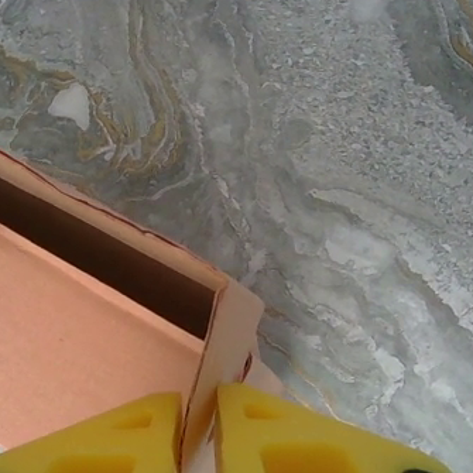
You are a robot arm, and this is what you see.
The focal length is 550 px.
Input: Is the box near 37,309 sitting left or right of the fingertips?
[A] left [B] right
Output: [A]
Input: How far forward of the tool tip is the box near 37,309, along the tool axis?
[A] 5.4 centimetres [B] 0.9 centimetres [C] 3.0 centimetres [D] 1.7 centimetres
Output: [C]
